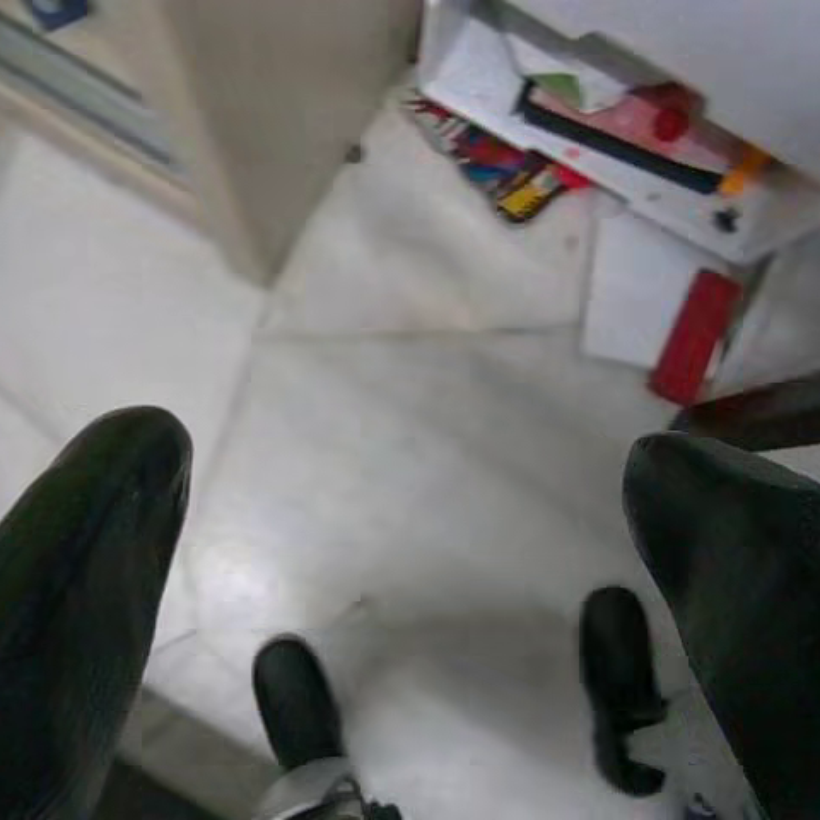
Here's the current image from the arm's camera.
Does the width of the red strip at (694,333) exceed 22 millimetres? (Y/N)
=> Y
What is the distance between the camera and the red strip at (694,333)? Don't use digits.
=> six hundred sixty-three millimetres
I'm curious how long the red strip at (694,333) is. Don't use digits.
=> one hundred thirty millimetres
